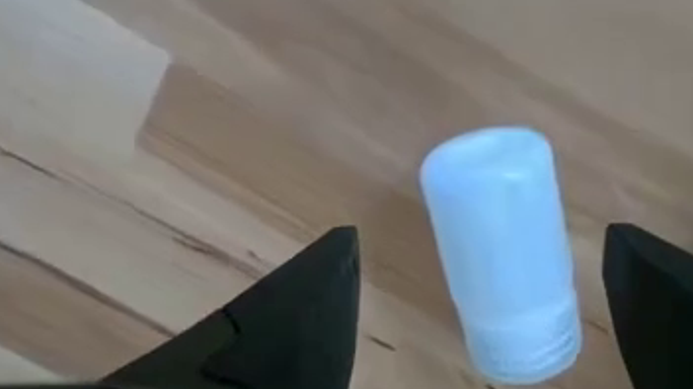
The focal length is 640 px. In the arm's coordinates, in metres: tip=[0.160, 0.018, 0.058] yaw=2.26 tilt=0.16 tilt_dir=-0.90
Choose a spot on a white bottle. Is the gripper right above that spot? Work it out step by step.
White bottle: at (490, 182)
Going straight down, the gripper lands at: (508, 139)
Gap right in the picture ≈ -0.004 m
Gap up in the picture ≈ -0.008 m
Picture right, in the arm's axes = (cos(yaw), sin(yaw)) = (cos(2.26), sin(2.26)) = (-0.636, 0.772)
Picture up, in the arm's axes = (-sin(yaw), cos(yaw)) = (-0.772, -0.636)
Move = gap right × picture right + gap up × picture up = -0.004 × (-0.636, 0.772) + (-0.008) × (-0.772, -0.636) = (0.009, 0.002) m
Goal = tip + move = (0.160, 0.018) + (0.009, 0.002) = (0.169, 0.020) m
Distance to move = √(0.009² + 0.002²) = 0.009 m
Lined up (within 0.02 m)? 0.009 < 0.02, so yes
